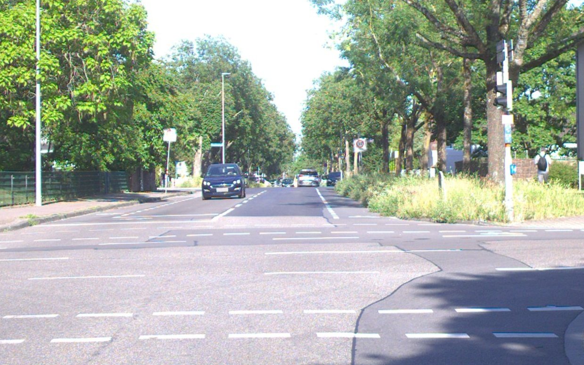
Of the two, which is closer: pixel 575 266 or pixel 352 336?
pixel 352 336

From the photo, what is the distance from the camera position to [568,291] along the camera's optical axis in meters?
17.0

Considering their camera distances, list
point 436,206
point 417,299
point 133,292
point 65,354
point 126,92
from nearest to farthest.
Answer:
point 65,354, point 417,299, point 133,292, point 436,206, point 126,92

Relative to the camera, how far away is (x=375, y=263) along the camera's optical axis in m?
21.9

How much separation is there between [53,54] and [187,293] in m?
36.9

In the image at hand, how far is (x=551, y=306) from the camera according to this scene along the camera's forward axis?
50.7 feet

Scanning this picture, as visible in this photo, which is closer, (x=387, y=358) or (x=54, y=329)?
(x=387, y=358)

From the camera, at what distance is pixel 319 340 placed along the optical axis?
12932mm

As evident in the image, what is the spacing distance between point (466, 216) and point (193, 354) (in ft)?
76.7

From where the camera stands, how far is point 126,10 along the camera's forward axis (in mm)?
53858

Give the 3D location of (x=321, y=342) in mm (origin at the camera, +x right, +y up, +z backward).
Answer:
(233, -1253, -12750)

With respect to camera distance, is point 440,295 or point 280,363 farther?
point 440,295

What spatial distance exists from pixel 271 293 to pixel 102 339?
417cm

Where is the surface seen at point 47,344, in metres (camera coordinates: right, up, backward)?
(-1.98, -1.30, -13.15)

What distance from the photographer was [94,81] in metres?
55.8

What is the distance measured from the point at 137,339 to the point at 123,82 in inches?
1647

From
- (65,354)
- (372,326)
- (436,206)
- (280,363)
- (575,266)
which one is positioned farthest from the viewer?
(436,206)

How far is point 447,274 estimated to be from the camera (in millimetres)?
19716

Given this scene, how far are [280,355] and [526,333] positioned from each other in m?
2.66

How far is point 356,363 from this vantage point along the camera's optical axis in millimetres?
11601

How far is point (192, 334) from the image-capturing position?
1359 centimetres

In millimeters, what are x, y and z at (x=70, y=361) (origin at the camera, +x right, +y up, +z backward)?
(-1631, -1313, -11943)

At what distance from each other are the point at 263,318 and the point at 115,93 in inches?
1648
